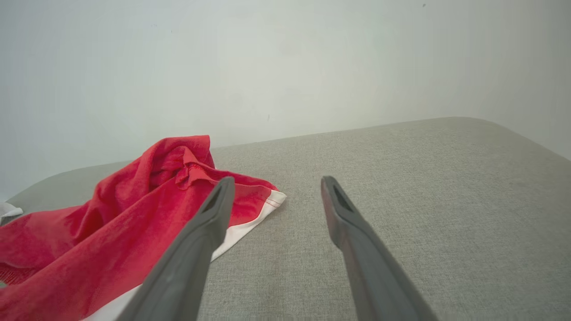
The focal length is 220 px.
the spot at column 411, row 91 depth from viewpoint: 0.519 meters
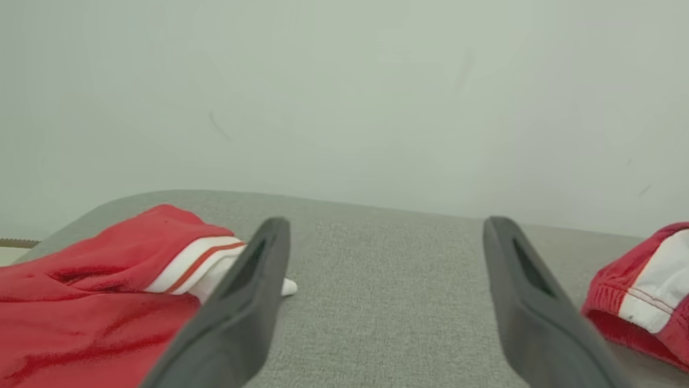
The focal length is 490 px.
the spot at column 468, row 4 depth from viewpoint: 0.536 meters
